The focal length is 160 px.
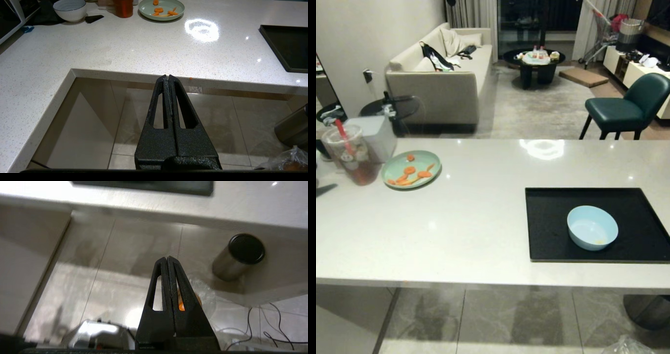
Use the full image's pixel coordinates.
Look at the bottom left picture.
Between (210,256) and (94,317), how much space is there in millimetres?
979

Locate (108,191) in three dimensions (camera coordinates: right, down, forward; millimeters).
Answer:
(-115, -190, 385)

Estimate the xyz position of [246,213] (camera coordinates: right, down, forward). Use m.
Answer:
(0.205, -0.120, 0.343)

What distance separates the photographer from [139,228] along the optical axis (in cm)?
135.5

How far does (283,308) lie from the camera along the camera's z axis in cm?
104.7

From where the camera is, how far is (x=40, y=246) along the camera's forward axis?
42.83 inches

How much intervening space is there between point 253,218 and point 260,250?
26.02 inches

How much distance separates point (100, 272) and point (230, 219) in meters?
1.074

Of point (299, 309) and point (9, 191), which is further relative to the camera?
point (299, 309)

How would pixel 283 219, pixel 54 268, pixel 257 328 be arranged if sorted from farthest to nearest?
1. pixel 54 268
2. pixel 257 328
3. pixel 283 219

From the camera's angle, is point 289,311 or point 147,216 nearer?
point 147,216

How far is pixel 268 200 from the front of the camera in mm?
353

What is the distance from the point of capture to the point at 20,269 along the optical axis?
973 millimetres

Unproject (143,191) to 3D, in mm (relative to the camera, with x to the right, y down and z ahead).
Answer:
(-27, -187, 379)

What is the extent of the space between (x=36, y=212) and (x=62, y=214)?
24.4cm

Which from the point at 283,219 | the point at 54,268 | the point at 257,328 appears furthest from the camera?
the point at 54,268

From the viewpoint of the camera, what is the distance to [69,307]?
1132 millimetres

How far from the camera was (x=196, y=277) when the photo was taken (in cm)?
116.1

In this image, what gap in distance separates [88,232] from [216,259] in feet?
3.599

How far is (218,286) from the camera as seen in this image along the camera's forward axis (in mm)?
1128

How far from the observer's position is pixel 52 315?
1.115m

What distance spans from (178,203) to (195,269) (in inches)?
34.67
